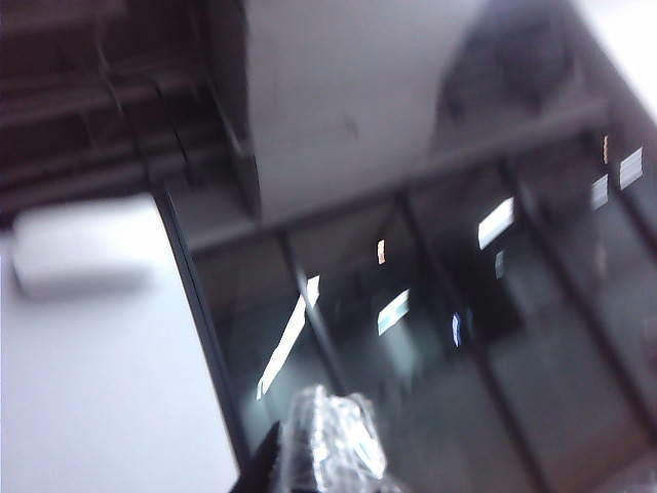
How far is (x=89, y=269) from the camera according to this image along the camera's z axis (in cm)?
66.1

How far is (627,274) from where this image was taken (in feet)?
8.38

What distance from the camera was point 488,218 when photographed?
2.79 metres

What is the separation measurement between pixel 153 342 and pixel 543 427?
2.22 m

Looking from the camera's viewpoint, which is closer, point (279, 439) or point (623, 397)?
point (279, 439)

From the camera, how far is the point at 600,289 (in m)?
2.54

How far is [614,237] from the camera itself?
2.65m

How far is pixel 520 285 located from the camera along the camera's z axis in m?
2.61

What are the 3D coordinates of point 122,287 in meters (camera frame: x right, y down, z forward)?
(-0.305, 0.060, 0.675)

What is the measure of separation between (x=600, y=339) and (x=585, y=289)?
0.906ft

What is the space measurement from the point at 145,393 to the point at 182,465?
10.4 cm

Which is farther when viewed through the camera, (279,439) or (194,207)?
(194,207)

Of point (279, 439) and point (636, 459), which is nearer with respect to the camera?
point (279, 439)

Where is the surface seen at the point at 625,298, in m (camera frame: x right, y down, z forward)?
(1.556, 0.285, 2.506)

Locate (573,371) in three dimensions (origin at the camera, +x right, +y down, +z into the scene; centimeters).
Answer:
(121.7, 64.3, 239.0)

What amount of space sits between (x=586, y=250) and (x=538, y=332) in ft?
1.85

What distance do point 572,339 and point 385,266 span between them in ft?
3.45

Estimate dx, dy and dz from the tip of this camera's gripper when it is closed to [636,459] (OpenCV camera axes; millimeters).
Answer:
(1433, 972, 2095)

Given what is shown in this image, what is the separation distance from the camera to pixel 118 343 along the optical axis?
64.1 centimetres

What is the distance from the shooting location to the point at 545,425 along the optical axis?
229.7 cm

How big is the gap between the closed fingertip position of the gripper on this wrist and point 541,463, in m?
2.56

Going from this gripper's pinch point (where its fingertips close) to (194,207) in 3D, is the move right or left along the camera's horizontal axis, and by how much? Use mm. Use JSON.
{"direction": "left", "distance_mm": 719}

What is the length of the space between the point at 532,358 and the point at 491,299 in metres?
0.37

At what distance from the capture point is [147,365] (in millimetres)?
631
